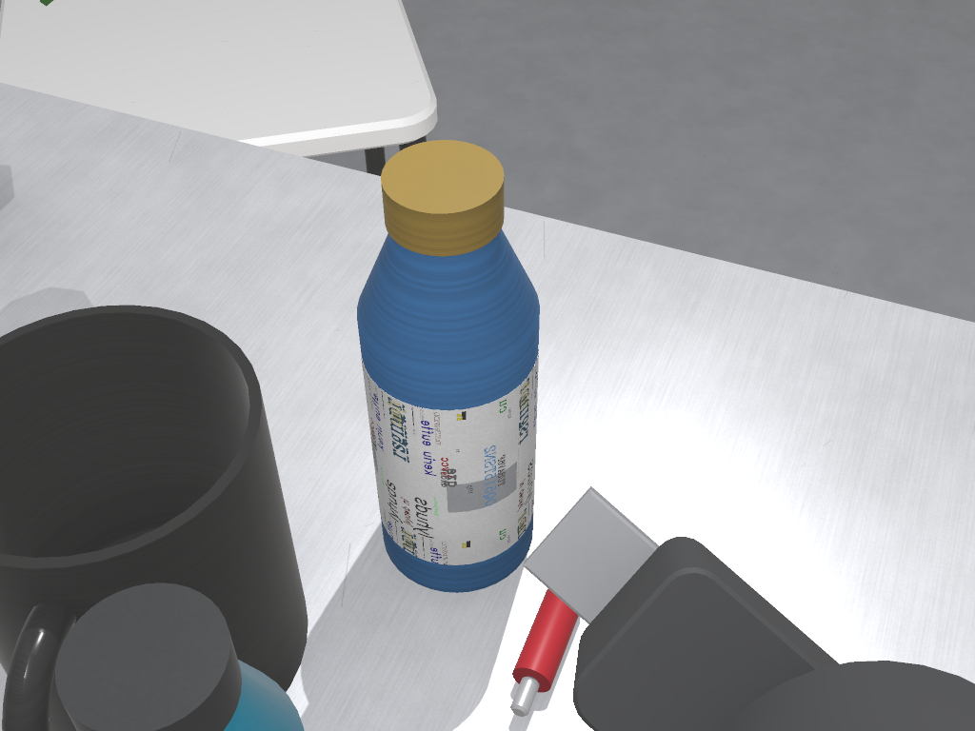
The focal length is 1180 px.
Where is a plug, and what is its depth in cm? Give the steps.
Location: (542, 651)
Edge pixels: (523, 648), (560, 663)
Apparent size = √((560 - 523)² + (663 - 648)²) = 40 px
Real size ≈ 1.2 cm
Depth = focal length × real size / apparent size = 1180 × 1.2 / 40 = 35.4 cm
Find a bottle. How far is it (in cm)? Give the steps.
Location: (450, 371)
Edge pixels: (363, 366), (537, 366)
Apparent size = 537 - 363 = 174 px
Real size ≈ 4.7 cm
Depth = focal length × real size / apparent size = 1180 × 4.7 / 174 = 31.9 cm
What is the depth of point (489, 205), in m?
0.282
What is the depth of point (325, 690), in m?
0.349
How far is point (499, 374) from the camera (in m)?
0.308
